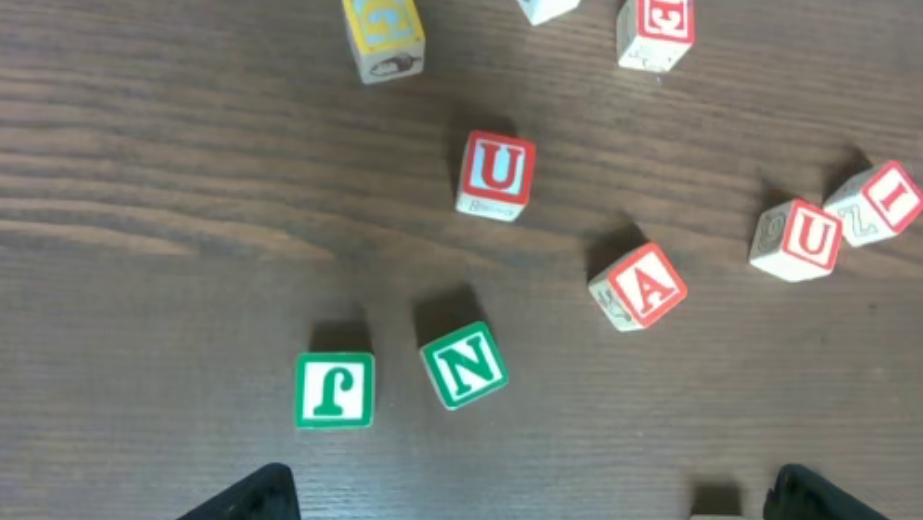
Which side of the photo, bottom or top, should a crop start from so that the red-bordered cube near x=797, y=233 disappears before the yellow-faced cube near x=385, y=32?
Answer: bottom
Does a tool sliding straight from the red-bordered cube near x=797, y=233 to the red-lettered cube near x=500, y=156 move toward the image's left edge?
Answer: yes
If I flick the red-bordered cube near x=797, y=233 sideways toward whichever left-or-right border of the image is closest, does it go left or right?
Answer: right
